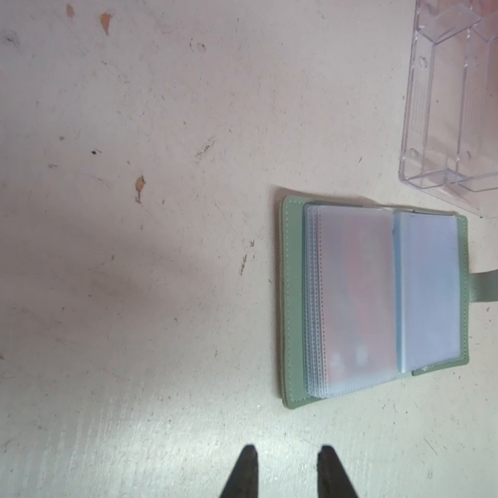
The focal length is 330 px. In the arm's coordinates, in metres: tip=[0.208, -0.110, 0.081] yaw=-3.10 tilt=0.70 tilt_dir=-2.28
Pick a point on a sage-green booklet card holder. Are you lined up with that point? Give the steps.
Sage-green booklet card holder: pixel (381, 288)
Going straight down, the gripper lands at: (208, 397)
Offset right in the picture: about 0.100 m
Offset up in the picture: about 0.049 m
Picture right, in the arm's axes = (cos(yaw), sin(yaw)) = (cos(-3.10), sin(-3.10)) = (-0.999, -0.042)
Picture up, in the arm's axes = (-sin(yaw), cos(yaw)) = (0.042, -0.999)
Move = offset right * picture right + offset up * picture up = 0.100 * (-0.999, -0.042) + 0.049 * (0.042, -0.999) = (-0.098, -0.053) m
Goal = tip + move = (0.208, -0.110) + (-0.098, -0.053) = (0.110, -0.163) m
Distance to move = sqrt((-0.098)^2 + (-0.053)^2) = 0.111 m
Lined up (within 0.02 m)? 0.111 >= 0.02, so no
